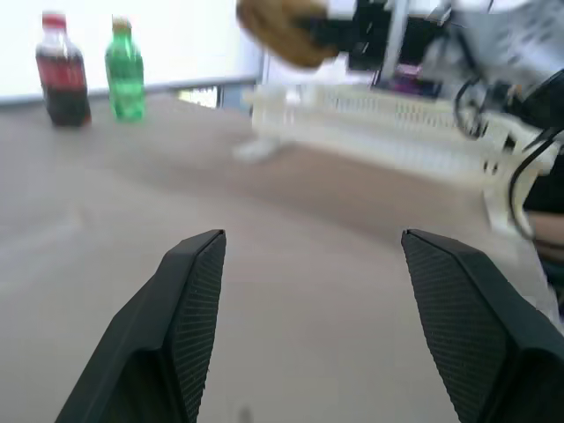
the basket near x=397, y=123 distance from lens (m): 0.354
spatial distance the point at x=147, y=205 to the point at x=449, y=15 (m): 0.322
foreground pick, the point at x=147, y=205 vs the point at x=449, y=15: point at x=449, y=15
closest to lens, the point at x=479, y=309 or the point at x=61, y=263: point at x=479, y=309
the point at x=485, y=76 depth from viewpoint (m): 0.287
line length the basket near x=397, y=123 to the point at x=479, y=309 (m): 0.319
